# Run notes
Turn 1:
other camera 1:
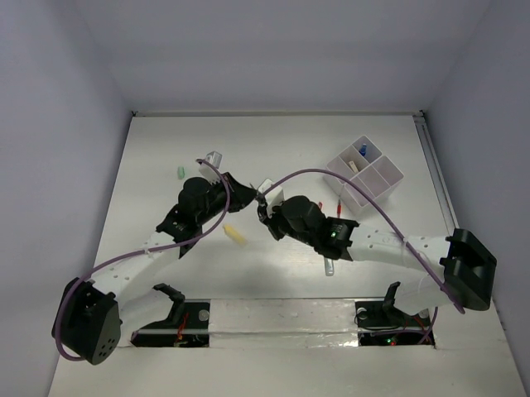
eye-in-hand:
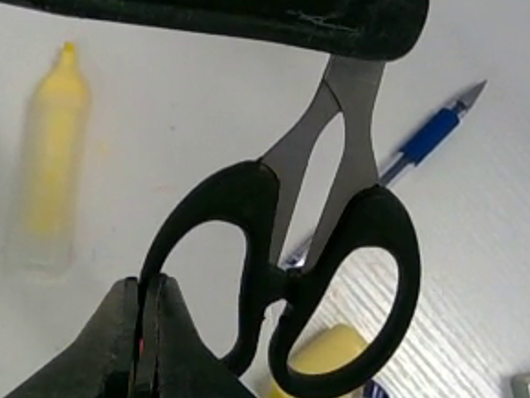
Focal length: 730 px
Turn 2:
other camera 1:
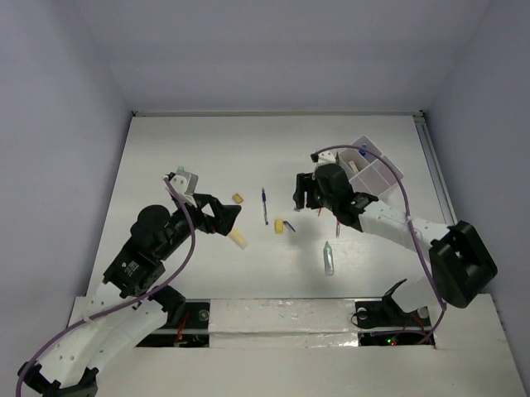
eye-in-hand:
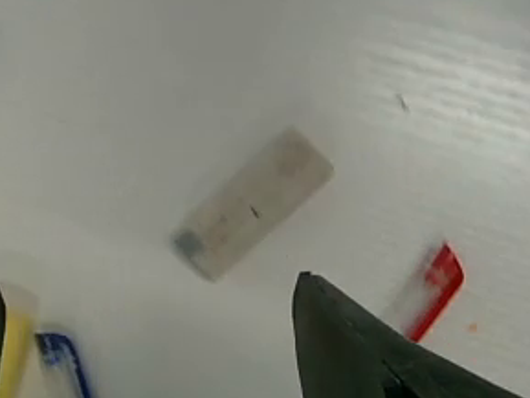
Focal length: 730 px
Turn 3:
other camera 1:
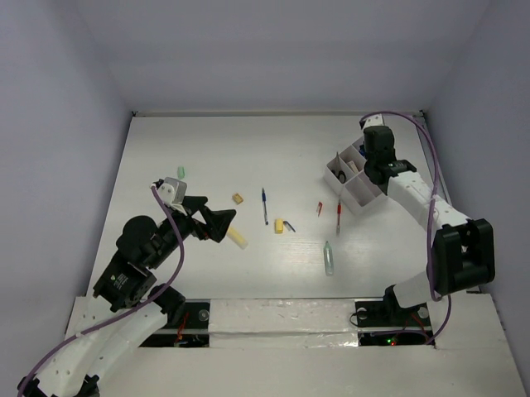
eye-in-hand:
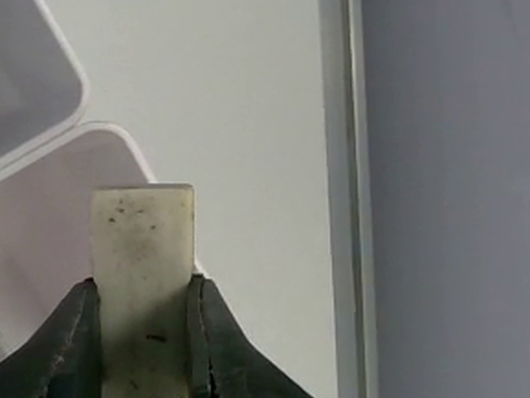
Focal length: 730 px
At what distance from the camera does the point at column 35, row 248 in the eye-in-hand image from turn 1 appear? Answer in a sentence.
The estimated depth of the point at column 35, row 248 in the eye-in-hand image from turn 1 from the camera is 11.3 in.
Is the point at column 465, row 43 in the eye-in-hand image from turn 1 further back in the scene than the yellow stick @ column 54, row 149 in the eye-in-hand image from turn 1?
yep
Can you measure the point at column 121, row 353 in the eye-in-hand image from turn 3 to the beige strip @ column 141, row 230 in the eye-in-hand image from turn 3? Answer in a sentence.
distance from the point at column 121, row 353 in the eye-in-hand image from turn 3 to the beige strip @ column 141, row 230 in the eye-in-hand image from turn 3 is roughly 0.9 in
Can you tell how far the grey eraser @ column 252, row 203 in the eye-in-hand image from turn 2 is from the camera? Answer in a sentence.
The scene depth at the grey eraser @ column 252, row 203 in the eye-in-hand image from turn 2 is 9.3 in.
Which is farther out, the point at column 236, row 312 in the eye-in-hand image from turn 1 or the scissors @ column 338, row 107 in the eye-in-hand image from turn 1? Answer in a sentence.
Given the point at column 236, row 312 in the eye-in-hand image from turn 1 and the scissors @ column 338, row 107 in the eye-in-hand image from turn 1, the farther one from the lens is the point at column 236, row 312 in the eye-in-hand image from turn 1.
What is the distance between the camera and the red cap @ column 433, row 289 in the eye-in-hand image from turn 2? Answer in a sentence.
The depth of the red cap @ column 433, row 289 in the eye-in-hand image from turn 2 is 9.5 in.
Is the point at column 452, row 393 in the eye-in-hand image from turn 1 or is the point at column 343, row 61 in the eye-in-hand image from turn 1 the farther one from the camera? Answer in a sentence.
Measured from the camera, the farther of the point at column 452, row 393 in the eye-in-hand image from turn 1 and the point at column 343, row 61 in the eye-in-hand image from turn 1 is the point at column 452, row 393 in the eye-in-hand image from turn 1.
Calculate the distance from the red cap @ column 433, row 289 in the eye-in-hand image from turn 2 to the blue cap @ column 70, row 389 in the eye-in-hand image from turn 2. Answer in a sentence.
The direct distance between the red cap @ column 433, row 289 in the eye-in-hand image from turn 2 and the blue cap @ column 70, row 389 in the eye-in-hand image from turn 2 works out to 5.1 in.
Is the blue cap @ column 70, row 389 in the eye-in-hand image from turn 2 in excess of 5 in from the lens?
yep
